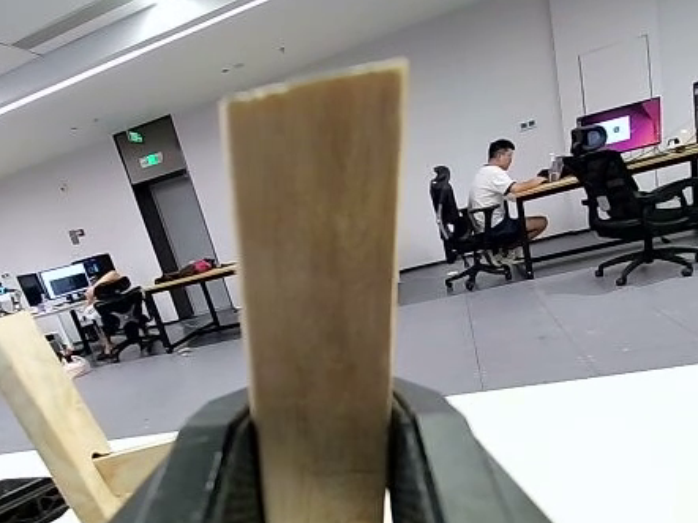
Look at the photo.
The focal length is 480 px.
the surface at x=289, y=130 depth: 6.9 centimetres
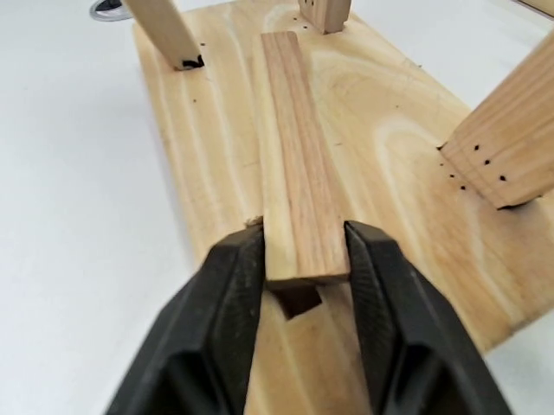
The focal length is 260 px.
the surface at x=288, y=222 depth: 9.9 centimetres
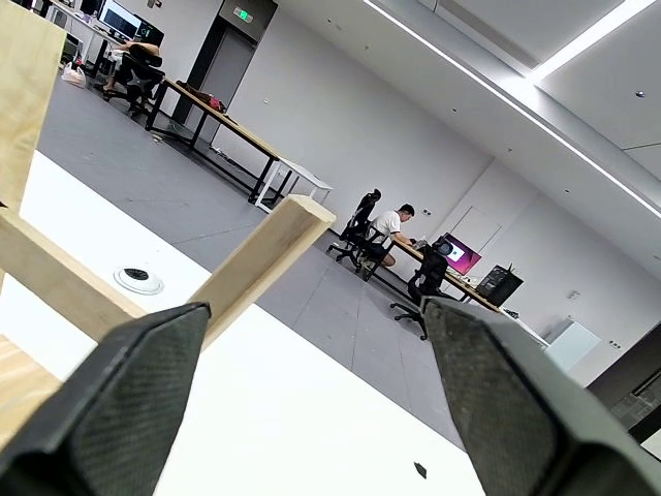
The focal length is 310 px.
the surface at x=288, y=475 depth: 27.6 centimetres
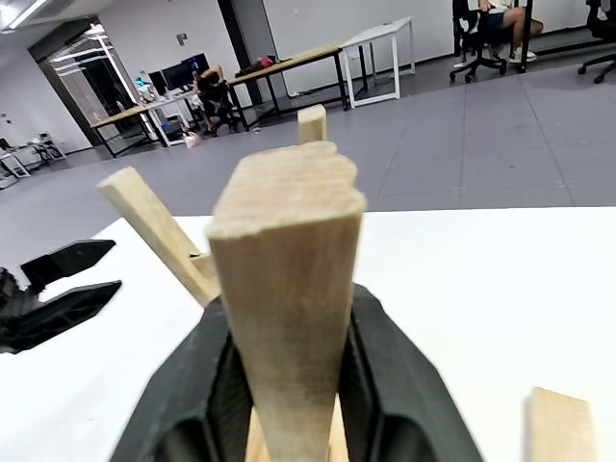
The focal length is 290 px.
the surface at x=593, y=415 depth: 21.3 centimetres
